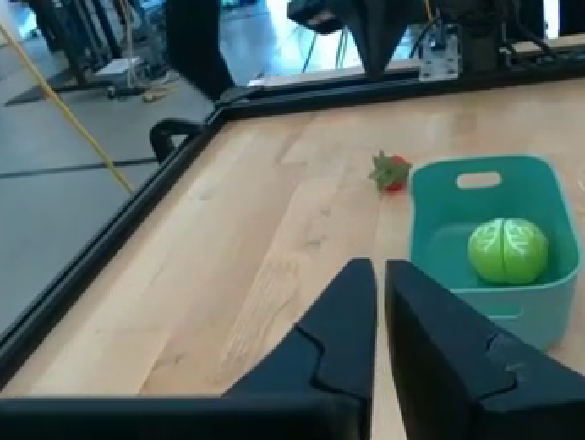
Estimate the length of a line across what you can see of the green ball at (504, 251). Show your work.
Physical size ≈ 4.9 cm
Endpoints: (469, 251), (546, 251)
Size in the image = 546 − 469 = 77 px
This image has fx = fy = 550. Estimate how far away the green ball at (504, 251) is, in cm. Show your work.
Depth = focal length × physical size / size in the image = 550 × 4.9 / 77 = 35.0 cm
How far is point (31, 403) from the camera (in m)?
0.036
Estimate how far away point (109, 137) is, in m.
3.412
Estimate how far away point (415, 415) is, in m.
0.084
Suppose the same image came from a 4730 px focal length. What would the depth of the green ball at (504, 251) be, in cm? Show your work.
Depth = focal length × physical size / size in the image = 4730 × 4.9 / 77 = 301.0 cm
